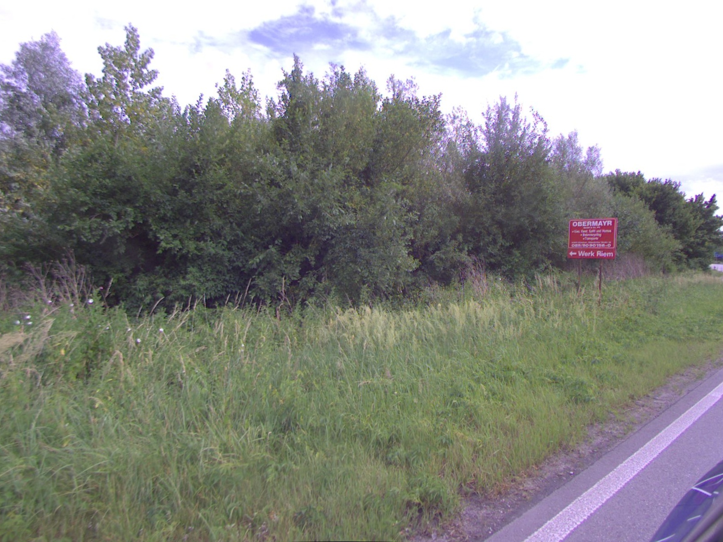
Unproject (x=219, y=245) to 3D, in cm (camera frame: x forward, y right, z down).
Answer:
(1037, -332, -56)

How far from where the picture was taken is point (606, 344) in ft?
25.5

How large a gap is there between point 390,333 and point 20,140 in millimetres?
10713

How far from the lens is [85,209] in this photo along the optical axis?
921 cm

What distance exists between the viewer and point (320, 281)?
33.7 ft

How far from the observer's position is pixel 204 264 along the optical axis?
10427mm

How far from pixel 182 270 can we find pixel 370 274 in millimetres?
4447

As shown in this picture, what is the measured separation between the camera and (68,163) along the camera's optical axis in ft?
30.5

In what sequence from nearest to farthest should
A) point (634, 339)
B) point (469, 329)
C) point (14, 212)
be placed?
1. point (469, 329)
2. point (634, 339)
3. point (14, 212)

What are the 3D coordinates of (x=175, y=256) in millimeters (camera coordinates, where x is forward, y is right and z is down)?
(11323, -4777, -350)

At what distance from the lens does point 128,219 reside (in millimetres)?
9455

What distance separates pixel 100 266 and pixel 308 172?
17.7ft

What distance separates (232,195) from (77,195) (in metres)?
3.55

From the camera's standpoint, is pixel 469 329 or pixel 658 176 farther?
pixel 658 176

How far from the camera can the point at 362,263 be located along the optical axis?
1011 cm

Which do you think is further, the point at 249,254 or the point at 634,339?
the point at 249,254

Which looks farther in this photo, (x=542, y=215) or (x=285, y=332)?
(x=542, y=215)

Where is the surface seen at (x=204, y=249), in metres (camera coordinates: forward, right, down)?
(10.29, -3.64, -0.47)

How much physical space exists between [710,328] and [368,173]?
9019 mm

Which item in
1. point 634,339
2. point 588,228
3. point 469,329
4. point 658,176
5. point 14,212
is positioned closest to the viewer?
point 469,329

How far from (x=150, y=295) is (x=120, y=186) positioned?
253cm

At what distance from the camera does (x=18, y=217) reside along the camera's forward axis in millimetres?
10335

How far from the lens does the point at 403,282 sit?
1400 centimetres
